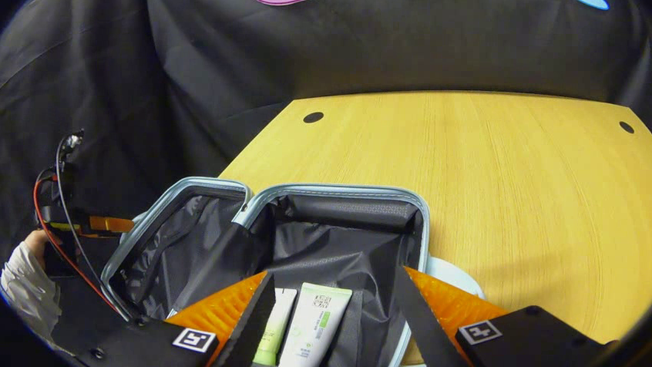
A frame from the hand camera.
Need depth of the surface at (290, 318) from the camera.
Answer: 10 in.
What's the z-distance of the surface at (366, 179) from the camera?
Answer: 16 in.
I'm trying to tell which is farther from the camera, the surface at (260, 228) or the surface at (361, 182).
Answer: The surface at (361, 182).
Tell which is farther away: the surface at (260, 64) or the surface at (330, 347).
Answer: The surface at (260, 64).
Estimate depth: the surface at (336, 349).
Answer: 9 in.
